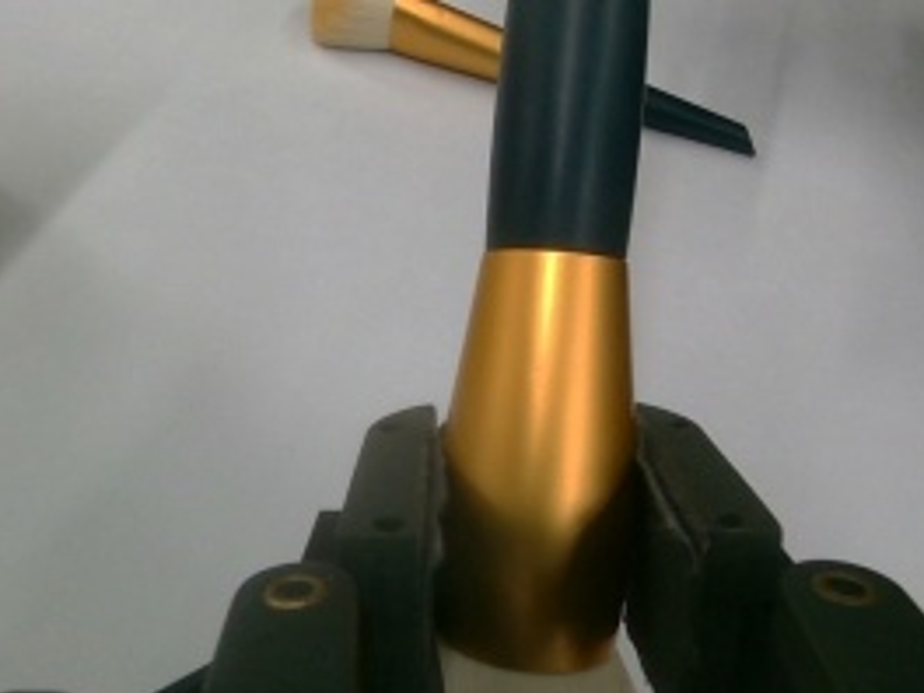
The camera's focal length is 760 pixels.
The length of the gold ferrule at [540, 428] is about 1.6 inches.
The real width of the gold ferrule at [540, 428] is roughly 0.8 inches.
The gold ferrule at [540, 428] appears at a camera distance of 2.9 inches.
